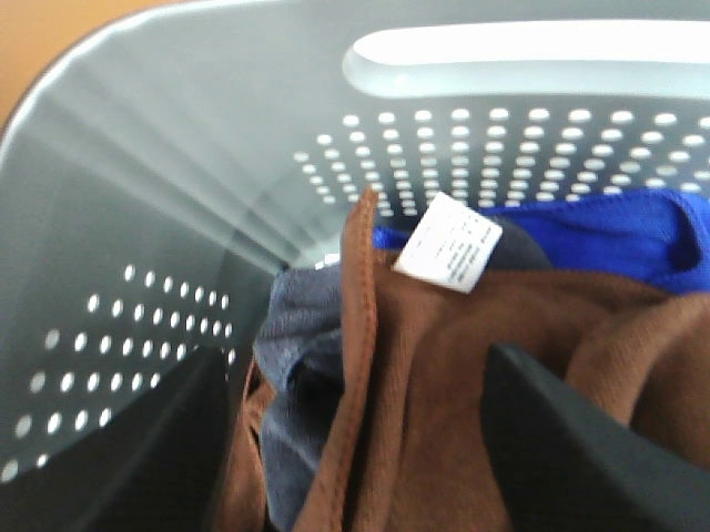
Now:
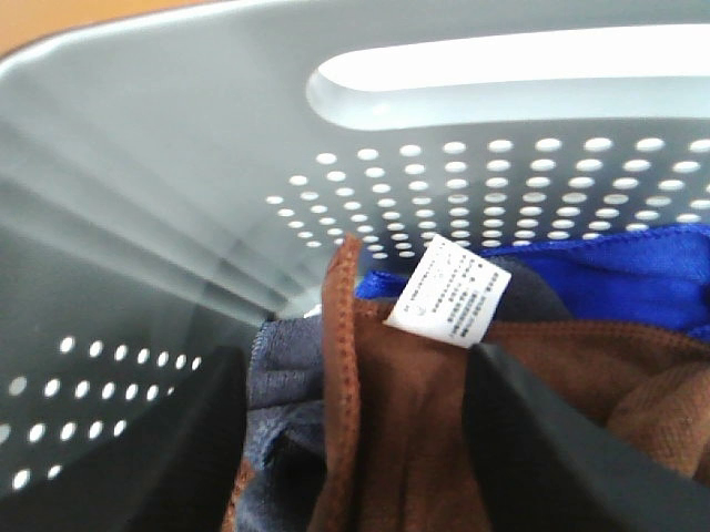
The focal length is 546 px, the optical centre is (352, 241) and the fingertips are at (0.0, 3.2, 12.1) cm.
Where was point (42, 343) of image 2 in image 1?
[111, 269]
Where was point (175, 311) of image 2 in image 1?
[209, 254]
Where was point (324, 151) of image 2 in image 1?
[349, 114]
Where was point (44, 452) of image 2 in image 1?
[110, 363]
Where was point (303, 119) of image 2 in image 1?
[335, 86]
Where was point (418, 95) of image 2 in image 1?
[434, 69]
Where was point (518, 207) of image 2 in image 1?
[511, 170]
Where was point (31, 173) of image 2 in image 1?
[111, 124]
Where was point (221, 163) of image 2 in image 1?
[261, 122]
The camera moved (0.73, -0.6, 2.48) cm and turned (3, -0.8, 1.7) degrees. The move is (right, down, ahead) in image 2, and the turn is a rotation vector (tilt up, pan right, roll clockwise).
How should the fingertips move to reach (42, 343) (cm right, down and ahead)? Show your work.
In image 1: (111, 269)
Lens distortion: small
Without the rotation = (111, 269) rotated by (-3, 0.8, -1.7) degrees = (120, 305)
Shift in x = 120 - 42 = 78 px
Pixels from centre = 120 - 352 = -232 px
Depth = (focal length * move right - pixels from centre * move ahead) / shift = (546 * 0.73 - (-232) * 2.48) / 78 = (398.58 - (-575.36)) / 78 = 973.94 / 78 = 12.5 cm
Right of the camera = (x - centre x) * depth / focal length = (42 - 352) * 12.5 / 546 = -7.1 cm
Down from the camera = (y - centre y) * depth / focal length = (343 - 241) * 12.5 / 546 = 2.3 cm
Offset = (right, down, depth) - fingertips = (-7.1, 2.3, 12.5) - (0.0, 3.2, 12.1) = (-7.1, -0.9, 0.4) cm
Is that point where the fingertips would close? no
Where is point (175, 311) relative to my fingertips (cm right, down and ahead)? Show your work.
In image 1: (209, 254)
Lens distortion: small
Without the rotation = (209, 254) rotated by (-3, 0.8, -1.7) degrees = (218, 287)
Shift in x = 218 - 175 = 43 px
Pixels from centre = 218 - 352 = -134 px
Depth = (focal length * move right - pixels from centre * move ahead) / shift = (546 * 0.73 - (-134) * 2.48) / 43 = (398.58 - (-332.32)) / 43 = 730.9 / 43 = 17.0 cm
Right of the camera = (x - centre x) * depth / focal length = (175 - 352) * 17.0 / 546 = -5.5 cm
Down from the camera = (y - centre y) * depth / focal length = (311 - 241) * 17.0 / 546 = 2.2 cm
Offset = (right, down, depth) - fingertips = (-5.5, 2.2, 17.0) - (0.0, 3.2, 12.1) = (-5.5, -1.0, 4.9) cm
Is that point where the fingertips would close? no
